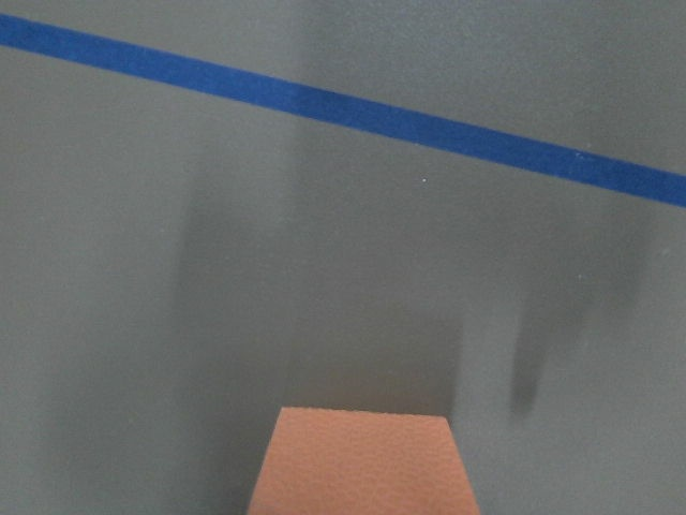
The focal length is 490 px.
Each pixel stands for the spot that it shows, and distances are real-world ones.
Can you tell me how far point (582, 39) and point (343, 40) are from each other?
77 millimetres

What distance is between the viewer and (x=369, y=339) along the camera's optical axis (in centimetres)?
17.8

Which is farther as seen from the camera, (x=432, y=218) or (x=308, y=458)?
(x=432, y=218)

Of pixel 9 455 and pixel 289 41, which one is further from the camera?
pixel 9 455

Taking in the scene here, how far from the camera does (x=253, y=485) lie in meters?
0.189

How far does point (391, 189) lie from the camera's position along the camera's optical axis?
0.169 m

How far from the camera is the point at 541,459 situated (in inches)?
7.22

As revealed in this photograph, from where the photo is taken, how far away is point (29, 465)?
190 mm

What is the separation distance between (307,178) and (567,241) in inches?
3.62

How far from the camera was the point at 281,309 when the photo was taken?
0.177m

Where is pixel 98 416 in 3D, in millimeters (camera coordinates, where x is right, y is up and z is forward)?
(-92, -61, 186)

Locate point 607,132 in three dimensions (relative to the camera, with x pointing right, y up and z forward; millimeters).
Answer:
(87, 41, 163)

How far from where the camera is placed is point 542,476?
18.4 centimetres

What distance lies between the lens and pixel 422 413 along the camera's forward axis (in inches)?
7.15

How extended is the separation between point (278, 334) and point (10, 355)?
3.95 inches

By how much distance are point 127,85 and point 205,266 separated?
0.066m

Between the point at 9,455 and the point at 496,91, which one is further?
the point at 9,455

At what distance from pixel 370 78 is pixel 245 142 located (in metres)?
0.047

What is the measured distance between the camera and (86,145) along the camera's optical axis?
6.67 inches

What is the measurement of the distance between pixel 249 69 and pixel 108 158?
57mm

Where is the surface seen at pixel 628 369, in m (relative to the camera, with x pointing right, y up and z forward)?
(0.102, -0.041, 0.176)
